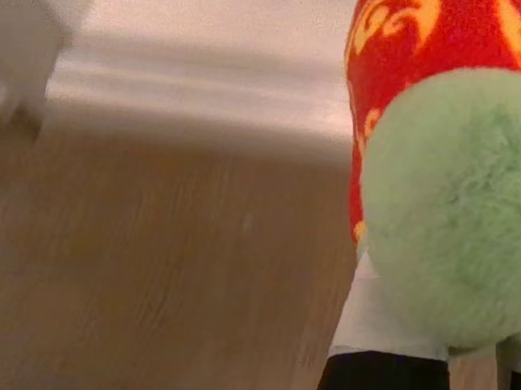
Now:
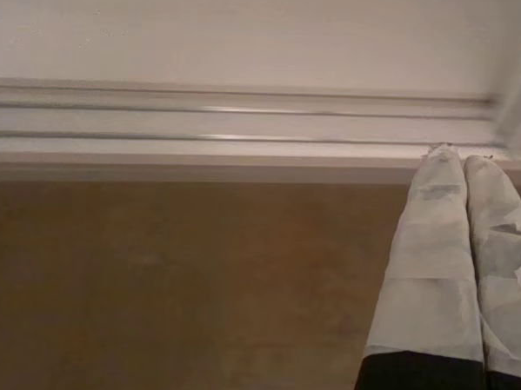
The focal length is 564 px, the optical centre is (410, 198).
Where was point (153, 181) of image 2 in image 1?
[263, 150]
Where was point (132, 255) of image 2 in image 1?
[233, 218]
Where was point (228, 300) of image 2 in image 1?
[315, 276]
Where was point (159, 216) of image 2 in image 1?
[263, 185]
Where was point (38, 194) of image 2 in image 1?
[159, 148]
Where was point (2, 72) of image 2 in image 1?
[147, 31]
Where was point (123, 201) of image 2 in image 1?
[233, 165]
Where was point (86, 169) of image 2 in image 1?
[204, 130]
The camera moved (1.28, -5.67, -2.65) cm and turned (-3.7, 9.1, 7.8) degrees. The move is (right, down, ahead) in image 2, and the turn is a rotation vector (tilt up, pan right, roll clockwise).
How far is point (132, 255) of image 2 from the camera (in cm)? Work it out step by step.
Match in image 1: (233, 218)
Lens distortion: small
Corrected for the turn = (233, 218) rotated by (3.7, -9.1, -7.8) degrees = (131, 213)
Parallax in y = 213 - 255 = -42 px
Pixels from centre = 213 - 198 = 15 px
Depth = (focal length * move down - pixels from centre * move ahead) / parallax = (564 * (-5.67) - 15 * (-2.65)) / (-42) = (-3197.88 - (-39.75)) / (-42) = -3158.13 / (-42) = 75.2 cm
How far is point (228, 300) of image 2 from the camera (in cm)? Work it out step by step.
Match in image 1: (315, 276)
Lens distortion: small
Corrected for the turn = (315, 276) rotated by (3.7, -9.1, -7.8) degrees = (230, 260)
Parallax in y = 260 - 300 = -40 px
Pixels from centre = 260 - 198 = 62 px
Depth = (focal length * move down - pixels from centre * move ahead) / parallax = (564 * (-5.67) - 62 * (-2.65)) / (-40) = (-3197.88 - (-164.3)) / (-40) = -3033.58 / (-40) = 75.8 cm
